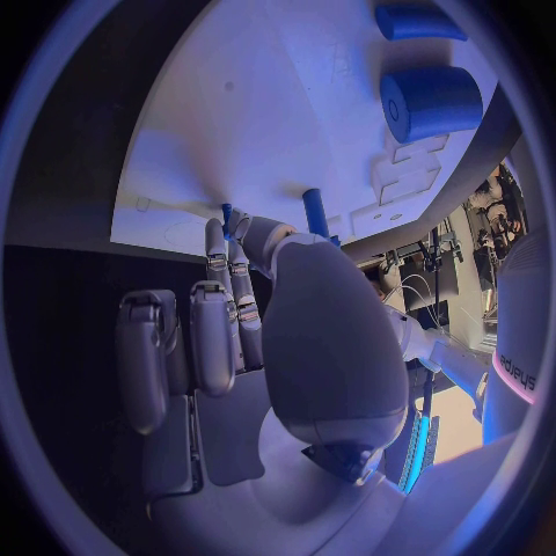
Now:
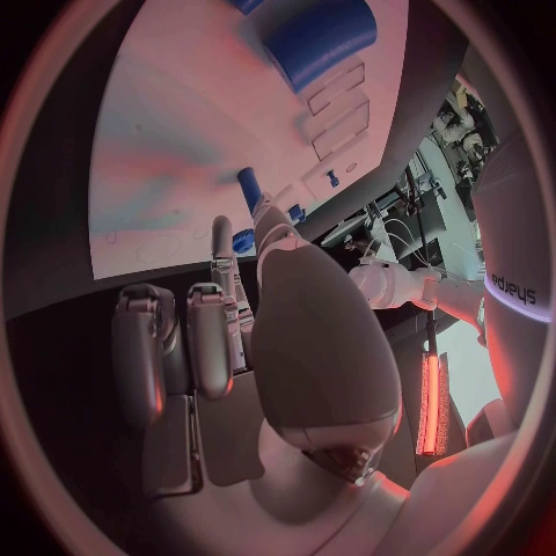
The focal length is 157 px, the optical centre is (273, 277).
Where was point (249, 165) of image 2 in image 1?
[319, 186]
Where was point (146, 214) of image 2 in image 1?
[192, 195]
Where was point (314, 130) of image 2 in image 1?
[388, 177]
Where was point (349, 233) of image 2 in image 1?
[363, 270]
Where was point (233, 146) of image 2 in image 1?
[310, 160]
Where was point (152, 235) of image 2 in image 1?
[189, 219]
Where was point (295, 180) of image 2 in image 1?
[345, 212]
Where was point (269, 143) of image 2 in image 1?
[342, 171]
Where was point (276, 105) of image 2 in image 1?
[364, 139]
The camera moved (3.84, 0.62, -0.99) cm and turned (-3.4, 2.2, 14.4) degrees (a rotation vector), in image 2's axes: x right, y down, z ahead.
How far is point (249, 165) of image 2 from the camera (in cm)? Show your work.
In image 1: (319, 186)
Lens distortion: too large to triangulate
Estimated depth ≈ 14.0 cm
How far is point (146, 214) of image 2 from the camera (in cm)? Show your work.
In image 1: (192, 195)
Lens distortion: too large to triangulate
Estimated depth ≈ 11.6 cm
